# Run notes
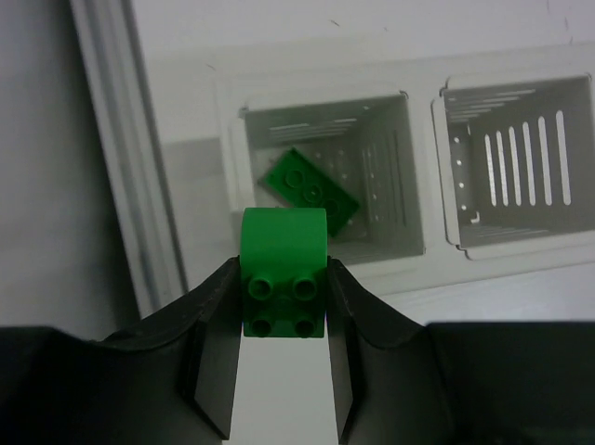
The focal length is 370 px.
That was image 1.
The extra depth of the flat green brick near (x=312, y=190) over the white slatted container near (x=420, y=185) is 99 millimeters.
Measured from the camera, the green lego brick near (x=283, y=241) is 130 millimeters away.
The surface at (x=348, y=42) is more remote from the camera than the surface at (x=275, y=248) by 162 millimeters.
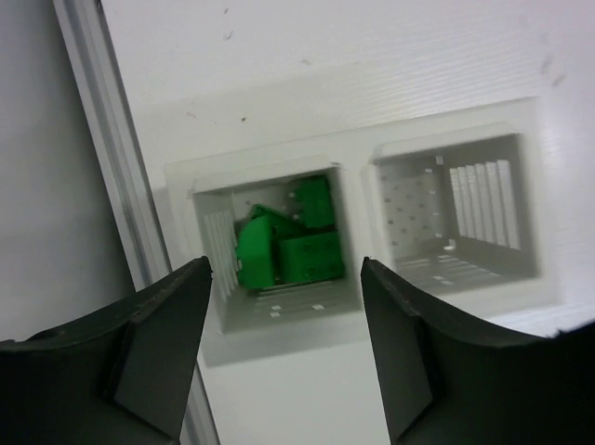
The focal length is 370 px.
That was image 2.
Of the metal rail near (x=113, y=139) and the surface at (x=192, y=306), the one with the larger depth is the metal rail near (x=113, y=139).
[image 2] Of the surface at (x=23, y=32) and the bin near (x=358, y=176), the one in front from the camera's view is the bin near (x=358, y=176).
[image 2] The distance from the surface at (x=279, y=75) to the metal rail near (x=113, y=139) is 165 millimeters.
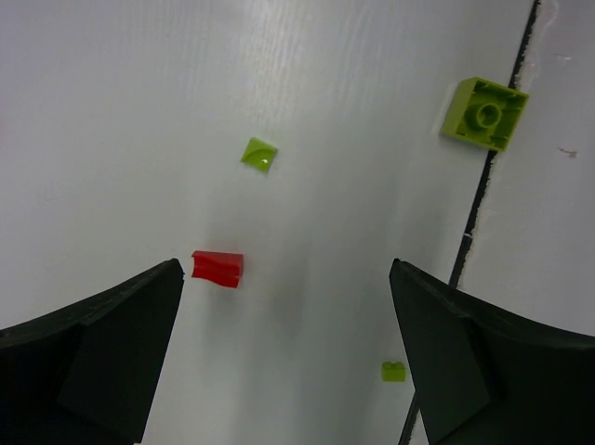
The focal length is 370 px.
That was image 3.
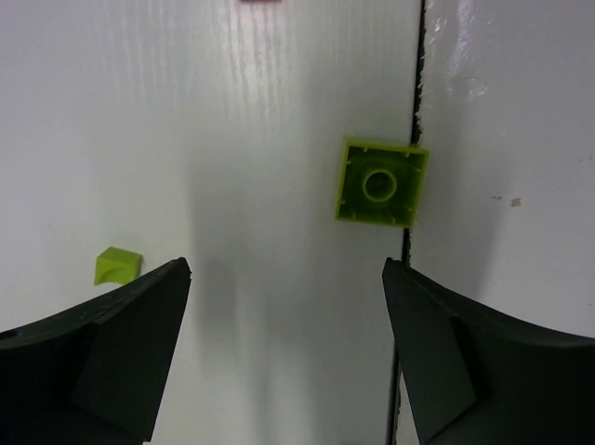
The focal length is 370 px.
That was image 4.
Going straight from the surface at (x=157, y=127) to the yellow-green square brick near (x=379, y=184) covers 98 millimeters.
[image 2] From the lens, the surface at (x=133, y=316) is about 87 millimeters away.
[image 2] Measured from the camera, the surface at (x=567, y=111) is 305 millimeters away.
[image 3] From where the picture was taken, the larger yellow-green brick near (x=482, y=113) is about 201 millimeters away.
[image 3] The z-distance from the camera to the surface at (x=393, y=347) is 256 millimeters.
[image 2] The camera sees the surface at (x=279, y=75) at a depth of 303 millimeters.
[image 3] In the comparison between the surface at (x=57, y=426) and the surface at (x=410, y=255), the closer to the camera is the surface at (x=57, y=426).
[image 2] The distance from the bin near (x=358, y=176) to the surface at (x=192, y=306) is 98 millimeters.
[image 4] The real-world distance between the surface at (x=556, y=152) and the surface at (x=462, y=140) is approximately 41 millimeters.
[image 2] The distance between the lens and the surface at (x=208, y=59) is 302 millimeters.
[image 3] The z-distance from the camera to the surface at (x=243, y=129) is 218 millimeters.
